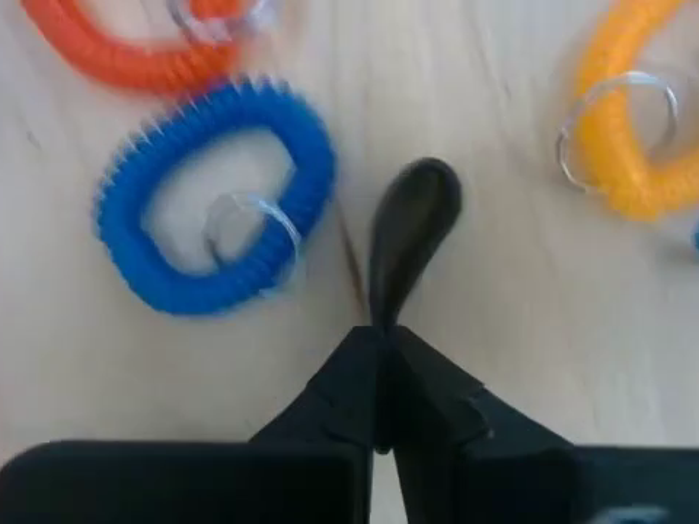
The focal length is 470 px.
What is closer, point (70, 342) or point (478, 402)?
point (478, 402)

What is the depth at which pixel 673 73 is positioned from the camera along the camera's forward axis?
4.04 inches

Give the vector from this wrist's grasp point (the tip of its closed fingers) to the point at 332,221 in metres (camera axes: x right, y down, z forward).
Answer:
(-0.010, -0.029, 0.000)

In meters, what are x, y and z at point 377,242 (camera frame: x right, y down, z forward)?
(0.006, -0.004, 0.109)

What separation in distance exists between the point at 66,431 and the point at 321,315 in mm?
74

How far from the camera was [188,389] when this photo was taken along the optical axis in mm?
116

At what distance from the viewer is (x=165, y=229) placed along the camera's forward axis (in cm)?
11.1

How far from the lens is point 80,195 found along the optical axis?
0.11m

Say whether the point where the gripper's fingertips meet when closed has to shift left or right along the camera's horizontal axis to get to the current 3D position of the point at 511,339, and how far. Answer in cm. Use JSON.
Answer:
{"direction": "right", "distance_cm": 3.2}

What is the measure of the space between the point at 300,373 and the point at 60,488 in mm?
81

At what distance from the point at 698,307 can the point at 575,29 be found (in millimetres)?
68

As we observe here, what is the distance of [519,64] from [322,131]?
46 mm

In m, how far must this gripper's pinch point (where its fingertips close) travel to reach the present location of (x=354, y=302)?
0.01

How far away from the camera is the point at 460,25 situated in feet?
0.34

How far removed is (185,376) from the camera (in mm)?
116

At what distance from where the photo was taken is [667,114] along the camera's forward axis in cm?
10.4

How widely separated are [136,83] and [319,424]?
0.284 feet

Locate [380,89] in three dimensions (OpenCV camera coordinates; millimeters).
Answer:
(7, -39, 106)

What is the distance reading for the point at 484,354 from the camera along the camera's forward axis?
11.3 centimetres

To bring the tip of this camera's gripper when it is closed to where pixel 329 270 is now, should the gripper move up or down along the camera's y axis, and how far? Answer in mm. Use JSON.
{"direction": "up", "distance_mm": 18}

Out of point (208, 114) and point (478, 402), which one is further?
point (208, 114)

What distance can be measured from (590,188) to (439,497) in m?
0.07

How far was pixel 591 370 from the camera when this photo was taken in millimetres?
112

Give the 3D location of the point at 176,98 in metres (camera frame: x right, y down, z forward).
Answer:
(-0.039, -0.037, 0.106)
